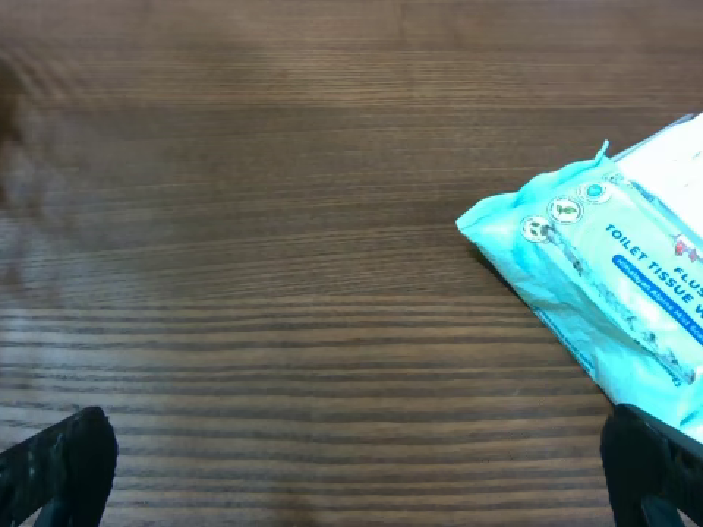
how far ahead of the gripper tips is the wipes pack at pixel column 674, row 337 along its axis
75 millimetres.

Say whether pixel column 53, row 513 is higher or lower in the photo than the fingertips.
Lower.

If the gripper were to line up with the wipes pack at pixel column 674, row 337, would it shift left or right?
Right.

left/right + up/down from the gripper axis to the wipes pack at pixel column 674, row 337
Right 117 millimetres; down 29 millimetres.

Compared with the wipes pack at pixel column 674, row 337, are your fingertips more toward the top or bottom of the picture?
Bottom.

